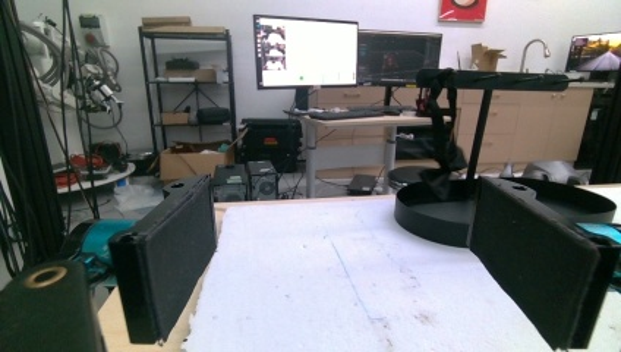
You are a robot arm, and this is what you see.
tray position in the image: column 437, row 222
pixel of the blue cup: Blue cup not found.
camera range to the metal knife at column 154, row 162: No metal knife in view.
